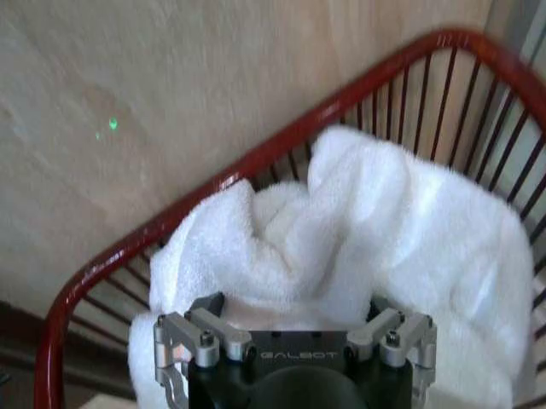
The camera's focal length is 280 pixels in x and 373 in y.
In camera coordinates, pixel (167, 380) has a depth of 145 mm.
